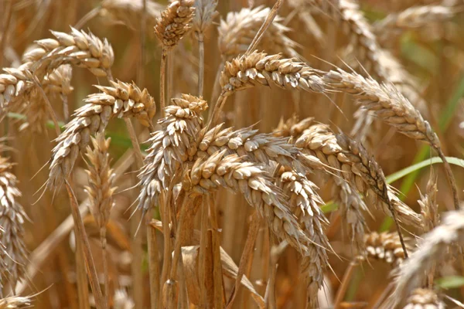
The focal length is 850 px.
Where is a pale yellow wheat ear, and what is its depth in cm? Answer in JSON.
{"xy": [261, 202], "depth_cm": 48.3}
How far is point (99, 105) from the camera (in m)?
0.502
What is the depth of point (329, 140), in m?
0.530
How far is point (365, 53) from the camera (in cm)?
71.2
